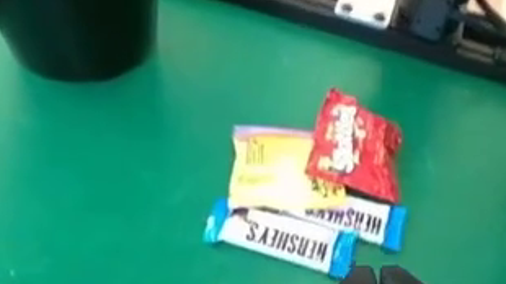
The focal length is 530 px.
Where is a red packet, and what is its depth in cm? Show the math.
Location: (356, 136)
Opposite edges: (315, 130), (394, 156)
Apparent size = √((394 − 315)² + (156 − 130)²) = 83 px
Real size ≈ 6.2 cm
Distance = focal length × real size / apparent size = 530 × 6.2 / 83 = 39.6 cm
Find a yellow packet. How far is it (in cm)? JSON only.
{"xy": [270, 185], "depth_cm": 35.5}
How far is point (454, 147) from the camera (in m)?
0.419
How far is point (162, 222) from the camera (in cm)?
33.8
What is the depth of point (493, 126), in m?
0.442
